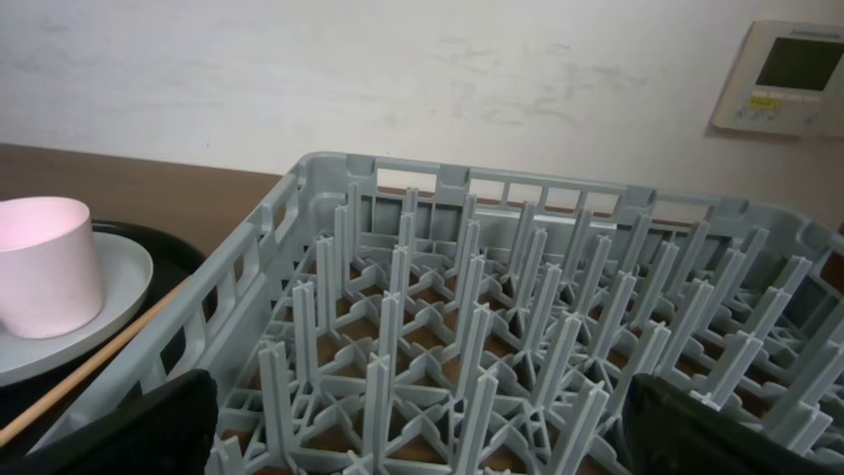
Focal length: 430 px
- the pale grey-white round plate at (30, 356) sideways distance from gripper: Left: 271 millimeters
- gripper approach offset of the pale grey-white round plate: 160 millimeters
